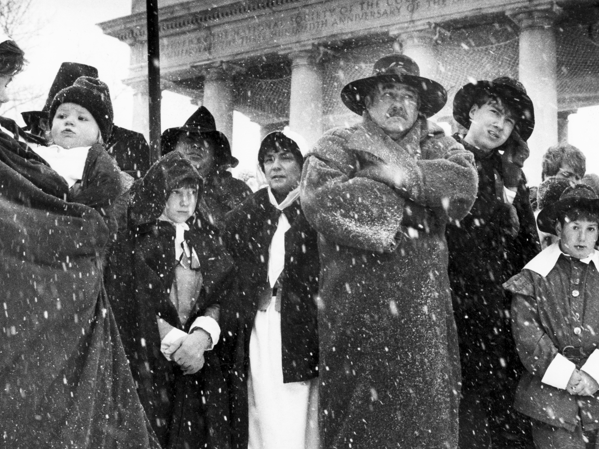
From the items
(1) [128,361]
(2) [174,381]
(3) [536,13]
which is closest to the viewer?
(1) [128,361]

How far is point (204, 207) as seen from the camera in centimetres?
448

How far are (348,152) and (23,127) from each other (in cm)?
212

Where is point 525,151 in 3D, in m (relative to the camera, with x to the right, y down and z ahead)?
(1.23, -0.40, 4.57)

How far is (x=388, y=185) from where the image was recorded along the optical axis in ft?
12.1

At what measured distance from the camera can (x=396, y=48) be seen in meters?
20.6

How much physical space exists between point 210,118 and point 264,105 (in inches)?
876

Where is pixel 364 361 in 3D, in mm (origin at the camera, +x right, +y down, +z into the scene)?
(271, 575, 3529)

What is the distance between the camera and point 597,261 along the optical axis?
13.4 feet

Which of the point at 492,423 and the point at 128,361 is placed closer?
the point at 128,361

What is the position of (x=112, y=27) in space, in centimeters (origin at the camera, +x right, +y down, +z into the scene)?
(-545, -577, 2580)

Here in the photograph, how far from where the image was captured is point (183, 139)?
546cm

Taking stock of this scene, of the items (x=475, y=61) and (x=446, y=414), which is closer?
(x=446, y=414)

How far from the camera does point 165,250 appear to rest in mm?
4057

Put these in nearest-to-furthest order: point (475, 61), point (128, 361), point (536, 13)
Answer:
point (128, 361) < point (536, 13) < point (475, 61)

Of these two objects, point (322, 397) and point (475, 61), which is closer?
point (322, 397)

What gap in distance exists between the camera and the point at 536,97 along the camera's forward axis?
1742cm

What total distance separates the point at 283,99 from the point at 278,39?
15.0 ft

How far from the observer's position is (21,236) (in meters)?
2.53

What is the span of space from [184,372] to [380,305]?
1.06 meters

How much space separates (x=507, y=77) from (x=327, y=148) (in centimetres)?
129

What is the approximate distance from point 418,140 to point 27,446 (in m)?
2.21

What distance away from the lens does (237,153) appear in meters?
27.2
